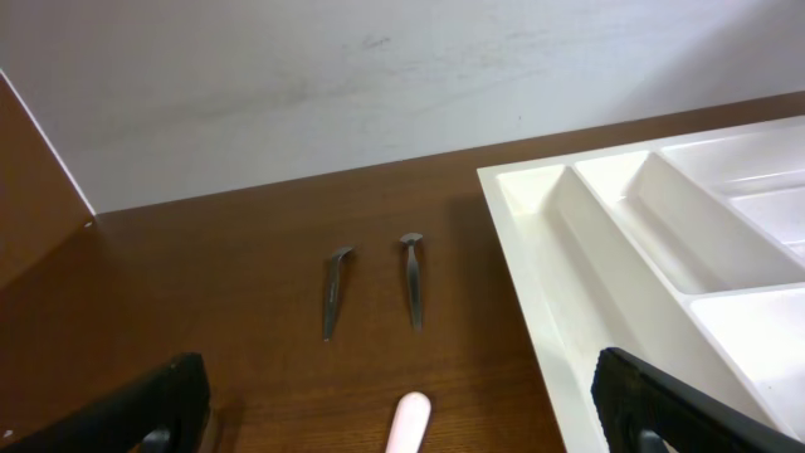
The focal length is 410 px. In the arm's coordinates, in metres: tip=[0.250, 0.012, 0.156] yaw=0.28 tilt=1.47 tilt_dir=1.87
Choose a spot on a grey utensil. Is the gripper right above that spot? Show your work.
Grey utensil: pixel (411, 238)
Spot straight below the gripper: below the picture
Offset right in the picture ~ -0.019 m
Offset up in the picture ~ 0.298 m
Picture right, in the arm's axes = (cos(yaw), sin(yaw)) = (cos(0.28), sin(0.28)) = (0.961, 0.276)
Picture up, in the arm's axes = (-sin(yaw), cos(yaw)) = (-0.276, 0.961)
Move = offset right * picture right + offset up * picture up = -0.019 * (0.961, 0.276) + 0.298 * (-0.276, 0.961) = (-0.101, 0.281) m
Goal = tip + move = (0.250, 0.012) + (-0.101, 0.281) = (0.149, 0.293) m
Distance to move = sqrt((-0.101)**2 + 0.281**2) = 0.299 m
Lined up (within 0.02 m)? 0.299 >= 0.02, so no
